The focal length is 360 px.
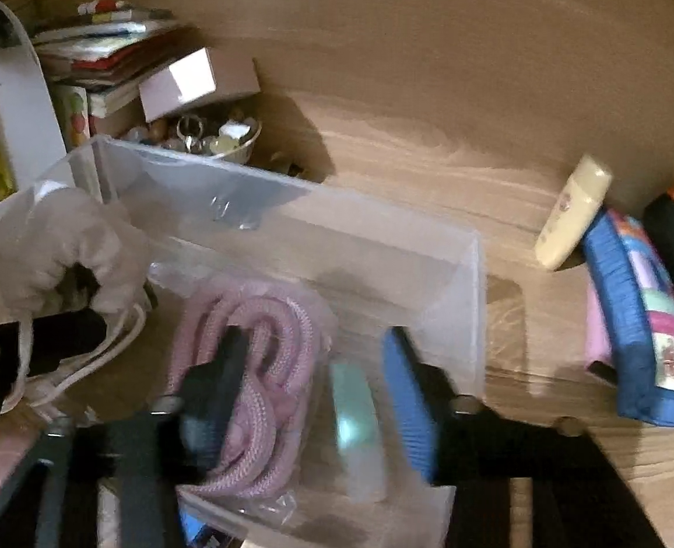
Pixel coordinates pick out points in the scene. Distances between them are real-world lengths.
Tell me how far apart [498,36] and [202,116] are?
9.25 inches

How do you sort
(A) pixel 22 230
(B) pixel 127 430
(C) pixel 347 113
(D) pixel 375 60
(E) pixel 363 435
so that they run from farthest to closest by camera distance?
(C) pixel 347 113, (D) pixel 375 60, (E) pixel 363 435, (A) pixel 22 230, (B) pixel 127 430

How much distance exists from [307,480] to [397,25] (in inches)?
11.65

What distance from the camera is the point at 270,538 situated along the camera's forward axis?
86 millimetres

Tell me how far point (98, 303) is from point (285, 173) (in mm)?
216

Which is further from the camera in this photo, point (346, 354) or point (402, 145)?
point (402, 145)

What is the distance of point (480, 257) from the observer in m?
0.165

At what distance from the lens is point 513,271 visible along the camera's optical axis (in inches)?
10.75

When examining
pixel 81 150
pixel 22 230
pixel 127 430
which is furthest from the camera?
pixel 81 150

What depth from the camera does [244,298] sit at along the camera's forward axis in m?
0.187

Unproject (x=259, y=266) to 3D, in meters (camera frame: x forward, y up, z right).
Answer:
(0.239, 0.004, -0.052)

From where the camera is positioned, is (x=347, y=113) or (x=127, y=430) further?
(x=347, y=113)

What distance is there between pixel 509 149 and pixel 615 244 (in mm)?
118

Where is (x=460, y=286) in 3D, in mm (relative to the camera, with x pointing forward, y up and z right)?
(175, -7, 63)

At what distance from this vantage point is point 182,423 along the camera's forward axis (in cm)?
7.4

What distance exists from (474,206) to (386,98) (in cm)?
12.6

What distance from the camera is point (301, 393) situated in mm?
167

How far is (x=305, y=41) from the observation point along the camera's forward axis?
242 mm

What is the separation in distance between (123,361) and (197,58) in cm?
20.4

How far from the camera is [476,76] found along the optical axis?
23.1 cm

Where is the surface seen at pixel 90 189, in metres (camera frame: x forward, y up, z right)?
(0.203, 0.057, -0.171)

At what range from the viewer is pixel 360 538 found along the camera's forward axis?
0.446 ft

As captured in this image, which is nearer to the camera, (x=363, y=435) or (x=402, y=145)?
(x=363, y=435)
